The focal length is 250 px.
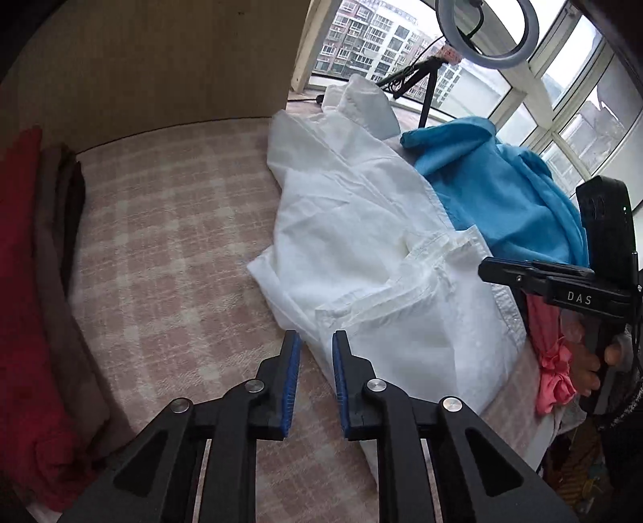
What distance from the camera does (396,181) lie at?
248 millimetres

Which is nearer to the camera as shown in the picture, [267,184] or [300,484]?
[300,484]

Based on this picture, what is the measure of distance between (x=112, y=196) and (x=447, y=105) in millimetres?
878

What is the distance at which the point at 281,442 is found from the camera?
0.409ft

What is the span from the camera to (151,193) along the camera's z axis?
176 millimetres

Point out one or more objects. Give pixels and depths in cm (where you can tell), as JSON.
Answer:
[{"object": "blue garment", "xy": [494, 200], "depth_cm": 26.1}, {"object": "pink checked cover", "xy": [160, 241], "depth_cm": 16.1}, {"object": "white shirt", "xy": [361, 225], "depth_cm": 18.4}, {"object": "ring light", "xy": [482, 31]}]

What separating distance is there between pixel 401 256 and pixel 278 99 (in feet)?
0.86

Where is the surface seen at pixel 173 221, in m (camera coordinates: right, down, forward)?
(-0.116, -0.041, 0.172)

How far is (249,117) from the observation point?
27.2 cm

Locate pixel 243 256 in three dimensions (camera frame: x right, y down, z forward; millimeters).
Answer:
(-56, -12, 178)

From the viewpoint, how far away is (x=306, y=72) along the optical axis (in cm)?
33.2

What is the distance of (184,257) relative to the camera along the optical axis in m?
0.16

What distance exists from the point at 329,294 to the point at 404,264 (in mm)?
66

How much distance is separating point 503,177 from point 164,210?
0.40 metres

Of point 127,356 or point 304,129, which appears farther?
point 304,129

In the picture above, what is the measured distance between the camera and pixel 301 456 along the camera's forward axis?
124 mm

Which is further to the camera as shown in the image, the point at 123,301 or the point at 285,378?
the point at 123,301

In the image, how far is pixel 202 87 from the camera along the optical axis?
209 millimetres
